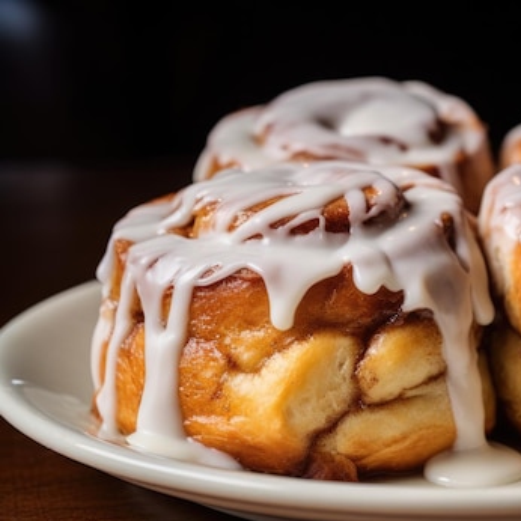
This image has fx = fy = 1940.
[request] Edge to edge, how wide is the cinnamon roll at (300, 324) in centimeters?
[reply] 8.9
